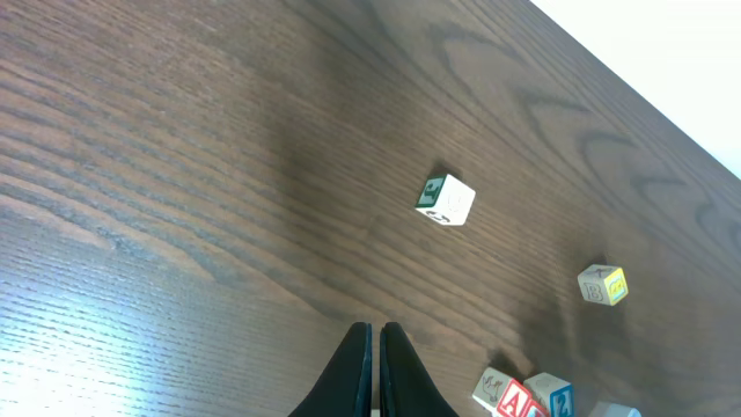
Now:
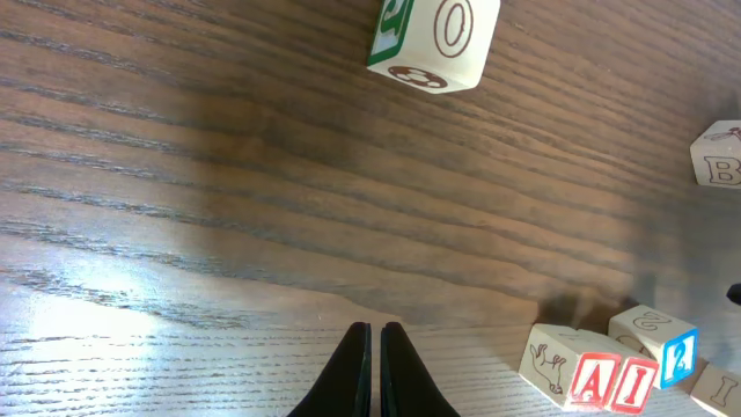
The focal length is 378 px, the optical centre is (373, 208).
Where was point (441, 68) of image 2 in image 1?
[448, 214]
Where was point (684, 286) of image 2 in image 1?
[580, 366]
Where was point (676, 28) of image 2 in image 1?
[565, 212]
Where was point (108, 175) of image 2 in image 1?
[307, 234]
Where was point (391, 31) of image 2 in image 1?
[430, 196]
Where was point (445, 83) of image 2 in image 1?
[449, 221]
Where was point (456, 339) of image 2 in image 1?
[439, 359]
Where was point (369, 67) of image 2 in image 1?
[417, 208]
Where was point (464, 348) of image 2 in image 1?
[443, 366]
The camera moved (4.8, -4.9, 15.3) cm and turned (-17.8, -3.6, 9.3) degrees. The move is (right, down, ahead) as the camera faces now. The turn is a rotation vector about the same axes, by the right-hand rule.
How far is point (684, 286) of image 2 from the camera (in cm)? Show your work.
Match in image 1: (580, 366)
Lens distortion: small
Corrected for the turn = (580, 366) rotated by (17.8, 3.6, -9.3) degrees = (611, 209)
Shift in y = 209 - 286 = -77 px
Pixels from centre = 209 - 208 = 1 px
Depth = (focal length * move down - pixels from centre * move ahead) / shift = (378 * (-4.9) - 1 * 15.3) / (-77) = (-1852.2 - 15.3) / (-77) = -1867.5 / (-77) = 24.3 cm
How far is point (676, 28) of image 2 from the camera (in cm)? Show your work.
Match in image 1: (565, 212)
Lens distortion: small
Corrected for the turn = (565, 212) rotated by (17.8, 3.6, -9.3) degrees = (597, 52)
Shift in x = 597 - 676 = -79 px
Pixels from centre = 597 - 373 = 224 px
Depth = (focal length * move right - pixels from centre * move ahead) / shift = (378 * 4.8 - 224 * 15.3) / (-79) = (1814.4 - 3427.2) / (-79) = -1612.8 / (-79) = 20.4 cm
